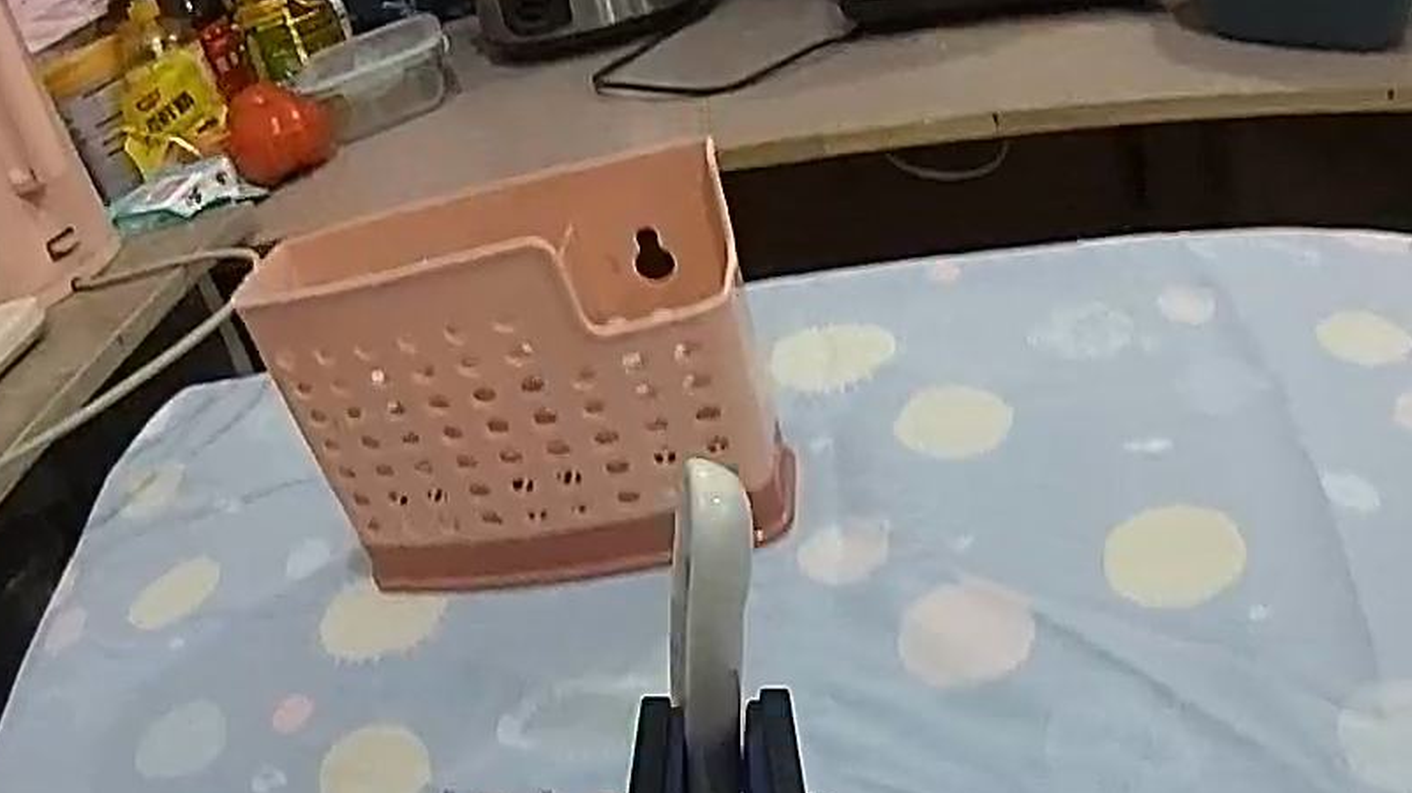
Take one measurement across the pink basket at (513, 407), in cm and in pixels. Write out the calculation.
Real size ≈ 16.0 cm
Opposite edges: (467, 190), (564, 579)
Size in the image = √((564 - 467)² + (579 - 190)²) = 401 px
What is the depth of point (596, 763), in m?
0.35
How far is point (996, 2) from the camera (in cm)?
81.0
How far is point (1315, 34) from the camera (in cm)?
66.2
